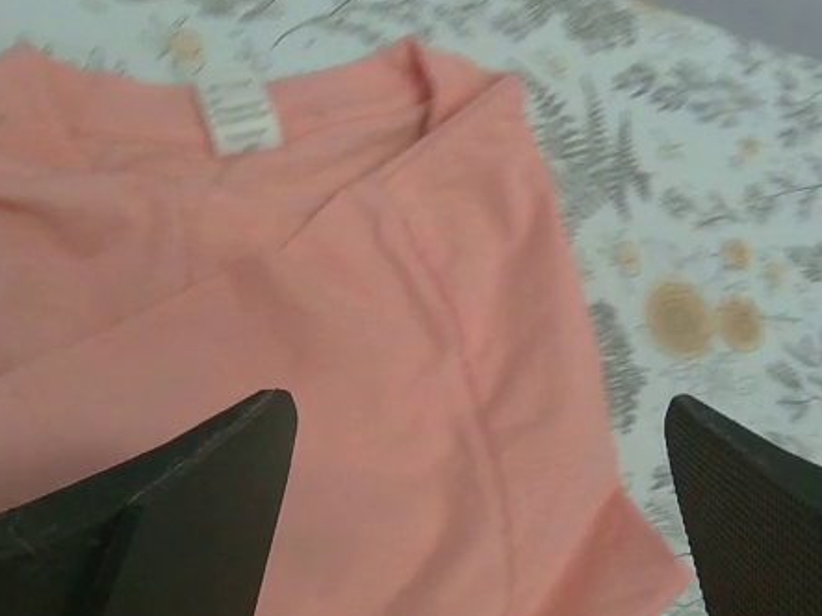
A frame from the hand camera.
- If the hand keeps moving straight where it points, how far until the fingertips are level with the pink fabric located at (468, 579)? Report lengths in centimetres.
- Approx. 2.3 centimetres
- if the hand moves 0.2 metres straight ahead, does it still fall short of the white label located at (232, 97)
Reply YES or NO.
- NO
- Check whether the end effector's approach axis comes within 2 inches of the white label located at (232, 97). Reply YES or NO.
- NO
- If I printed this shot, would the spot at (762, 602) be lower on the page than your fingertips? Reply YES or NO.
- YES
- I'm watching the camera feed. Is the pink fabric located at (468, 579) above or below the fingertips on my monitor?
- Below
